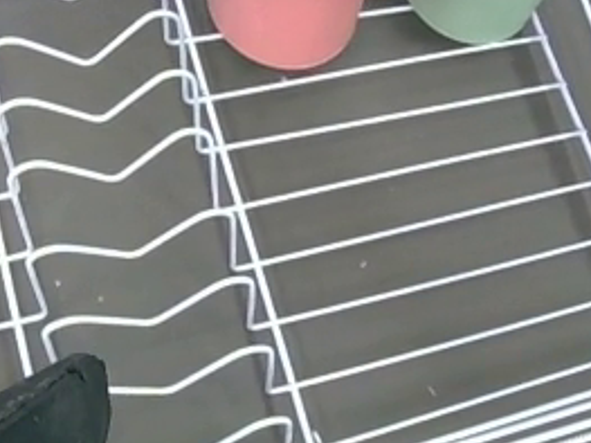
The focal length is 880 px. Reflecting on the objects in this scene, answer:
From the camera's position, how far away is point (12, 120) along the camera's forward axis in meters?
0.44

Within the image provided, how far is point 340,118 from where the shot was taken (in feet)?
1.52

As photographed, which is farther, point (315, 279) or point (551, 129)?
point (551, 129)

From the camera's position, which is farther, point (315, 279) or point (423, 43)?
point (423, 43)

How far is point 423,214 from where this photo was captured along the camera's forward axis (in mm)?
453

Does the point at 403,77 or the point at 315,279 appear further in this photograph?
the point at 403,77

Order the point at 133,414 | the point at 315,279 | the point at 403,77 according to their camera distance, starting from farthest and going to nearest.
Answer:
the point at 403,77 > the point at 315,279 > the point at 133,414

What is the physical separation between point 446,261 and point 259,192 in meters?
0.10

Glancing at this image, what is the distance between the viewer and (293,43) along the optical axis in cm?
43.0

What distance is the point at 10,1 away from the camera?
457 millimetres

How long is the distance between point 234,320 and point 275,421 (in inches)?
2.05

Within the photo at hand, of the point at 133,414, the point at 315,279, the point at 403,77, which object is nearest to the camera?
the point at 133,414

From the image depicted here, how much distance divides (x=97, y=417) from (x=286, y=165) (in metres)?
0.31

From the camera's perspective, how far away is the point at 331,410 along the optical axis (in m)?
0.42

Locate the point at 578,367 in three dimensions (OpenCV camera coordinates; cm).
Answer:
(14.4, 7.4, 43.6)

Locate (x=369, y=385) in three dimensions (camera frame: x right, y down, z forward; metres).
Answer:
(0.036, 0.080, 0.423)

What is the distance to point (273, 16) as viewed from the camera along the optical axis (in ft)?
1.35

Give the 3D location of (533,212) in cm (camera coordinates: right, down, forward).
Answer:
(12.7, -0.5, 46.2)

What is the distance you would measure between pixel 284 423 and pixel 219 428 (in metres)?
0.03

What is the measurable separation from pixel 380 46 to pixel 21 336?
237mm

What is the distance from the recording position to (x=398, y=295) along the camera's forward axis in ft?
1.44

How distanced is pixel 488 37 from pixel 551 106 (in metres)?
0.05

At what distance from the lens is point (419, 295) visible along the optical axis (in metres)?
0.44
